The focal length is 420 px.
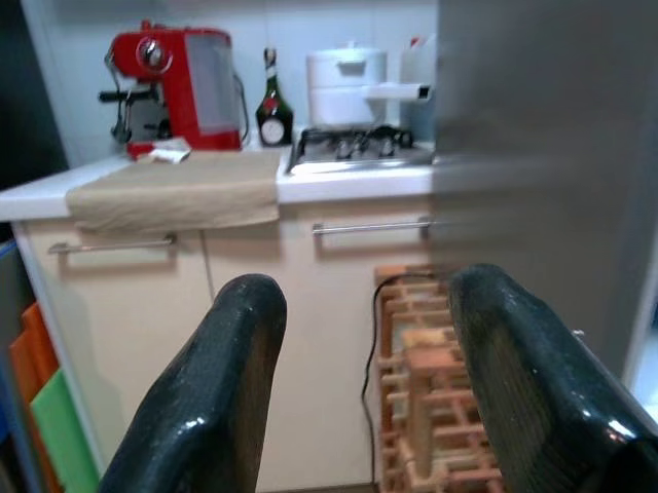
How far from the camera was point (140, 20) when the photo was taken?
3.419ft

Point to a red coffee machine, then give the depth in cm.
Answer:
(171,76), 90.2 cm

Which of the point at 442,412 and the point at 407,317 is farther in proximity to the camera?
the point at 407,317

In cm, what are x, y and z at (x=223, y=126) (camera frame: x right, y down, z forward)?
(-25.4, -28.0, 97.7)

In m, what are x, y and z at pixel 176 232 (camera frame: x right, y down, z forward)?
(-0.259, -0.023, 0.695)

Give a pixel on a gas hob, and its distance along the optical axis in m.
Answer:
(360, 148), 0.801 m

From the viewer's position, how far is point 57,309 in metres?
0.737

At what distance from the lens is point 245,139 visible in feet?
3.641

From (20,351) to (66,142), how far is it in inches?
26.22

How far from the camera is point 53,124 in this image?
41.33 inches

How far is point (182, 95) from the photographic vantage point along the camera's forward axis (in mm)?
918

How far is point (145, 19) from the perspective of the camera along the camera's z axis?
1042mm

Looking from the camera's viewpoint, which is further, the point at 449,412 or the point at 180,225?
the point at 180,225

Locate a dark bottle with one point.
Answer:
(269, 102)

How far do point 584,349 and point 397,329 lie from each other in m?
0.720

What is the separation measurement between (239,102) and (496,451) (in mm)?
1085

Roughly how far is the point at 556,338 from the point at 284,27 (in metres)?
1.156

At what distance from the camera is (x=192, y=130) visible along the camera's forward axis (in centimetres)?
94.8

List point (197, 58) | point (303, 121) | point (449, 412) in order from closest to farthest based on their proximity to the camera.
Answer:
point (449, 412), point (197, 58), point (303, 121)

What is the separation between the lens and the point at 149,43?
874mm

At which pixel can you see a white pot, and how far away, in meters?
(345, 87), 0.900 meters

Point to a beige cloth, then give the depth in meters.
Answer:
[179, 190], 0.658 meters
